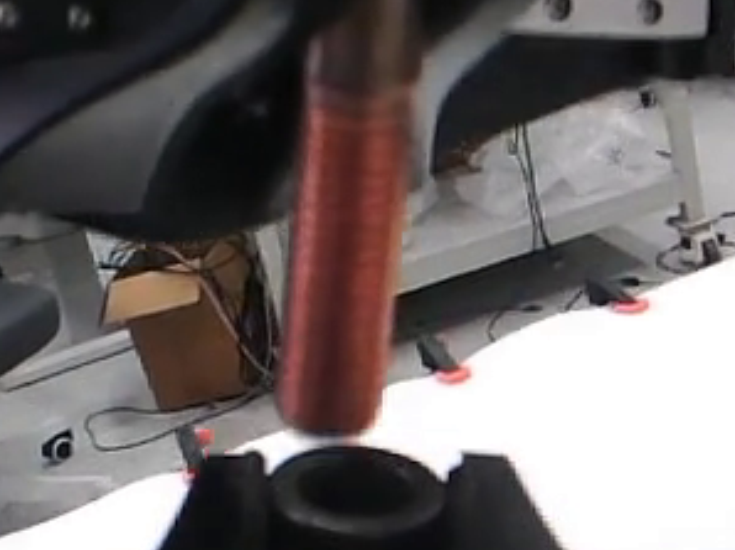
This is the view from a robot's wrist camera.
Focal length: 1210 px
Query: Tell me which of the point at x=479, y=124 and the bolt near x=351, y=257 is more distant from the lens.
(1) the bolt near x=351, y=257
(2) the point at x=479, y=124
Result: (2)
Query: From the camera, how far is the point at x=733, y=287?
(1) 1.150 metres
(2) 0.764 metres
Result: (2)
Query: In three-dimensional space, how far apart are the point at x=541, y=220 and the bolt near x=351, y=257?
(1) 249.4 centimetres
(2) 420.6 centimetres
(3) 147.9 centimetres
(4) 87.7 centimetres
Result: (1)
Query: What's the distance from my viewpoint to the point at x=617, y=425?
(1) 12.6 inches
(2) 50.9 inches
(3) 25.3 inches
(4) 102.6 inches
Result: (3)
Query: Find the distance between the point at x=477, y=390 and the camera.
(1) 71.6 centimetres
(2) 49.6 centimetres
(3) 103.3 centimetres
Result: (1)
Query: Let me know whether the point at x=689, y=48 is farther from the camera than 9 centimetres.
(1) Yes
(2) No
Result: (1)
